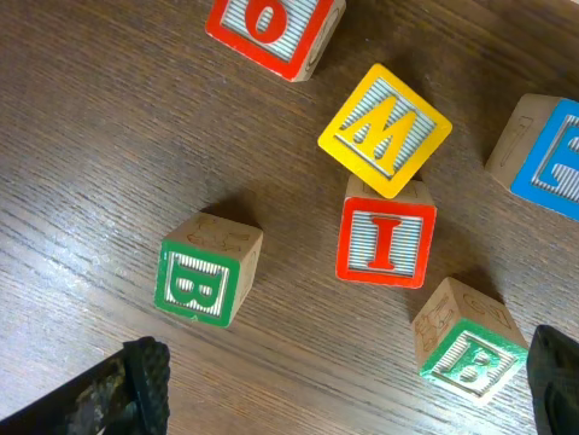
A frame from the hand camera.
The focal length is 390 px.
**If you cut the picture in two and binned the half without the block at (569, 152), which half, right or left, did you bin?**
left

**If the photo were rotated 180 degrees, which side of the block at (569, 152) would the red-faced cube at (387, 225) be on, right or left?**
right

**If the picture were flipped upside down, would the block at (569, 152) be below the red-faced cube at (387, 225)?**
yes

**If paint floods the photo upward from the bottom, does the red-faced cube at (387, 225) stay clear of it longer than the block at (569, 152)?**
no

